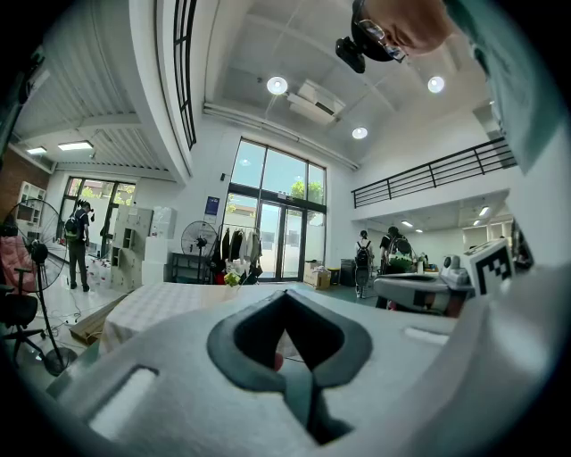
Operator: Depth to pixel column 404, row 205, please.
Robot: The camera is 132.4in from pixel column 404, row 205.
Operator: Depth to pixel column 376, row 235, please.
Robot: The camera is 226.8in from pixel column 376, row 235.
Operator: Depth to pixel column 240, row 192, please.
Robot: The camera is 140.7in from pixel column 240, row 192.
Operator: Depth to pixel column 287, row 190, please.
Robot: The camera is 169.9in from pixel column 287, row 190.
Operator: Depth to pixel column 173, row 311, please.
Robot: The camera is 16.9in from pixel column 173, row 311.
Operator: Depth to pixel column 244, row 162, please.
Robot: The camera is 146.8in from pixel column 244, row 162.
